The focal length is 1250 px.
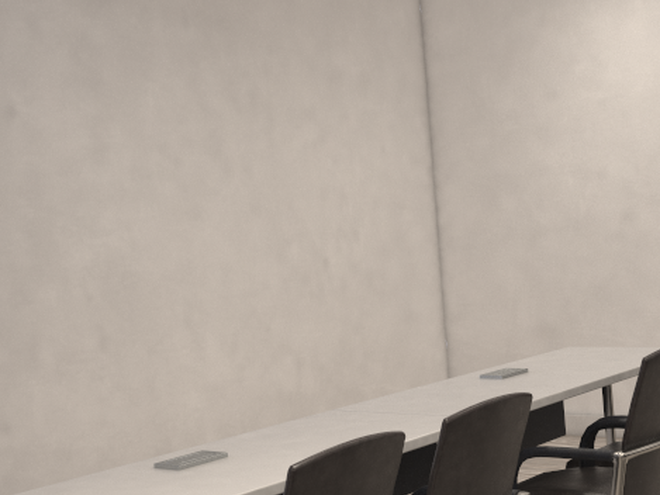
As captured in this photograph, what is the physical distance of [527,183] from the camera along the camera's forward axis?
7443 millimetres

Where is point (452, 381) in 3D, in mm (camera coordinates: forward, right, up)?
(4422, 435, -475)

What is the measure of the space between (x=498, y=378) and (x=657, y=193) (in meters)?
2.89

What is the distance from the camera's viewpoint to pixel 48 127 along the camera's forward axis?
5.70 m

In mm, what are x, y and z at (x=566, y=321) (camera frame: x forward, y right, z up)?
(7335, 1399, -437)

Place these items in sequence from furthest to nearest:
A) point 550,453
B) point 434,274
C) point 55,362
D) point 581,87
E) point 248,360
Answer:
point 434,274 → point 581,87 → point 248,360 → point 55,362 → point 550,453

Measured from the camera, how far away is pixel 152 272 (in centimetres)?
613

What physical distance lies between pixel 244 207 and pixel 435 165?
172 cm

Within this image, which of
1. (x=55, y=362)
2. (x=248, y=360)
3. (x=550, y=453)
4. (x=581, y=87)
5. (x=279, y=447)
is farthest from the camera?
(x=581, y=87)

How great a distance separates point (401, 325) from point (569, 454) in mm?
3868

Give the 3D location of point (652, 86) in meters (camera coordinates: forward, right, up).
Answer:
(6.86, 1.80, 0.90)

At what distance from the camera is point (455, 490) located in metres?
2.97

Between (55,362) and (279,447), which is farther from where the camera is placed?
(55,362)

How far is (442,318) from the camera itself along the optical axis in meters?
7.90

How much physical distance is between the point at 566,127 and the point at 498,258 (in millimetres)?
928

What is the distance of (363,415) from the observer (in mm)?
3857

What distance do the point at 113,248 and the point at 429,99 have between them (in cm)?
270

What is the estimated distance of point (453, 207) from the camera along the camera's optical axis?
7.81 metres

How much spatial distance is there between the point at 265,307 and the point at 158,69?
1394 mm

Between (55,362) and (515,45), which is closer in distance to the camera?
(55,362)

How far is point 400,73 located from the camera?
7.68 meters

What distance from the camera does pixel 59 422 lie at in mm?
5694

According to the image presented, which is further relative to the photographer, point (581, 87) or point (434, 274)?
point (434, 274)
